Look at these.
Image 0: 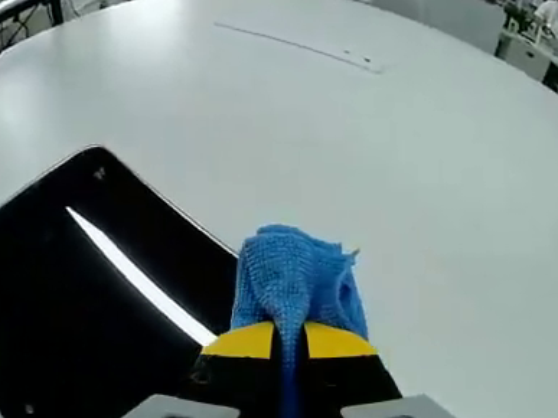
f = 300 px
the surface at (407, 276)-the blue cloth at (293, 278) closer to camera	The blue cloth at (293, 278)
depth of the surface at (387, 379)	70mm
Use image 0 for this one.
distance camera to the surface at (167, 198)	179mm
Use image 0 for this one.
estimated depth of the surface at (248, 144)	222mm
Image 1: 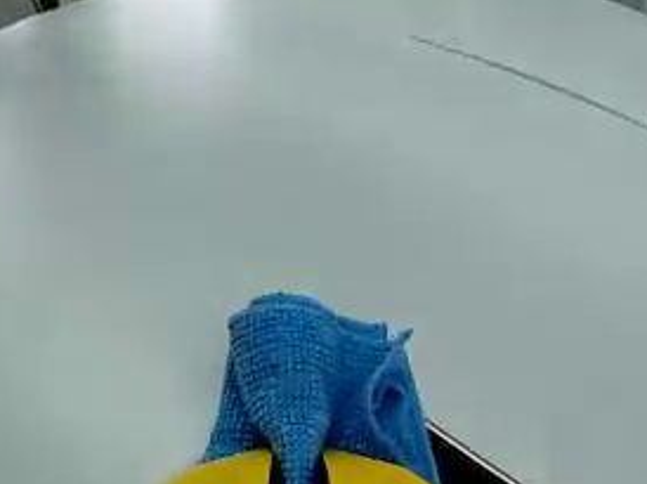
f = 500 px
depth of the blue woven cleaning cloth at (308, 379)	115mm
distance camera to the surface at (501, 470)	129mm
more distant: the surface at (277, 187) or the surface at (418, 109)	The surface at (418, 109)
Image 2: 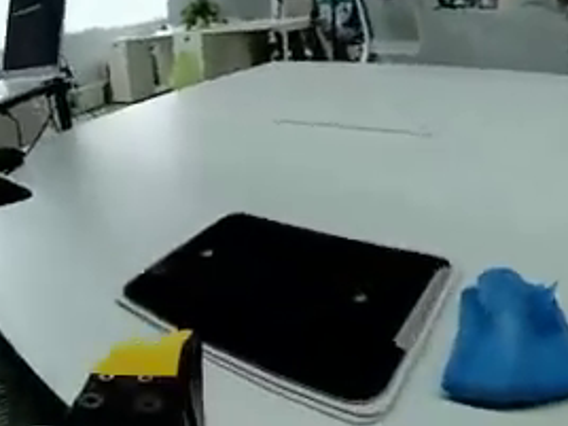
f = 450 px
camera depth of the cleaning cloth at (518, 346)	220mm
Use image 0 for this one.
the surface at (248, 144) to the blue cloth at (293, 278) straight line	137mm
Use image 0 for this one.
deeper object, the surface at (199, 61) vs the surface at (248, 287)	The surface at (199, 61)
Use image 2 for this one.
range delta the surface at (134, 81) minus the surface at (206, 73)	787mm
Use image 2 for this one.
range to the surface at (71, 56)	4523mm
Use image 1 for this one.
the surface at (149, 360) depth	158mm
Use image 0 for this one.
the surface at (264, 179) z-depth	199mm
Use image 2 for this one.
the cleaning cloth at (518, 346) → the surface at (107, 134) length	823mm
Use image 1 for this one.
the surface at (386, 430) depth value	122mm
